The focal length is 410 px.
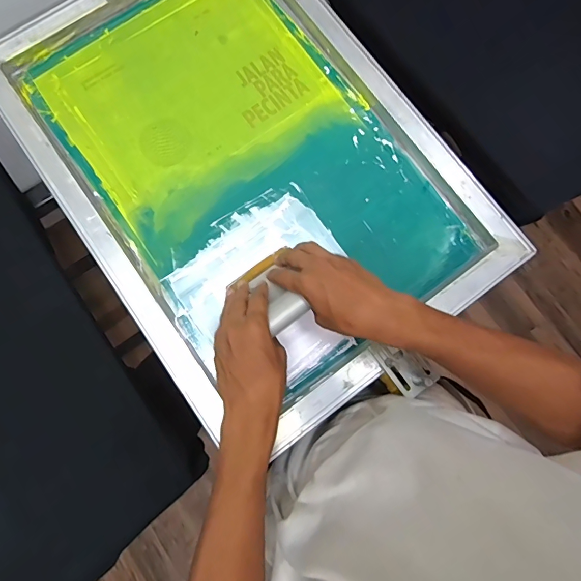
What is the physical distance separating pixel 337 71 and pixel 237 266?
0.32 meters

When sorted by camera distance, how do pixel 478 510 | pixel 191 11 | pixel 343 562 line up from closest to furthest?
pixel 478 510 → pixel 343 562 → pixel 191 11

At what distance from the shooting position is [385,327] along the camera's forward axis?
394 millimetres

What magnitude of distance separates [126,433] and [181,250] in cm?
28.5

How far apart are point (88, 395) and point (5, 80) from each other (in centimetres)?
45.6

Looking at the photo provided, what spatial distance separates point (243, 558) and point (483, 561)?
0.18m

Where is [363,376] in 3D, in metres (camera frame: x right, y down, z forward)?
(0.086, 0.101, 0.511)

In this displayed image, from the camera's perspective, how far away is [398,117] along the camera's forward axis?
0.55m

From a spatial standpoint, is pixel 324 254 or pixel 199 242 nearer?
pixel 324 254

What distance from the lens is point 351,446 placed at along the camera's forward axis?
41.4cm

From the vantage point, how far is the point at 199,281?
21.02 inches

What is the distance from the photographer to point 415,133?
546 mm

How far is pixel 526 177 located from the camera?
73.5 centimetres

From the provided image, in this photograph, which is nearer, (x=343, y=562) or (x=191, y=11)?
(x=343, y=562)

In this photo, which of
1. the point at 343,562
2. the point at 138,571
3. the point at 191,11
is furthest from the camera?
the point at 138,571

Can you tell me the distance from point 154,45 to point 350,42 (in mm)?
282

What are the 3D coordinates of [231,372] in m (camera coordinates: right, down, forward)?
(-0.058, 0.077, 0.399)

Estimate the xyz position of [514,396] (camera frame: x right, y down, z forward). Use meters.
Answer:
(0.199, 0.092, 0.391)

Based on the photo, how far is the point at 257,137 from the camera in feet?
1.82

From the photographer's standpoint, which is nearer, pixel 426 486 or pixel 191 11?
pixel 426 486

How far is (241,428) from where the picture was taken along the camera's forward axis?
377 mm

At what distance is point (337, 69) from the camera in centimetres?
57.0

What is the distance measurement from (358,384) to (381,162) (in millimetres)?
301
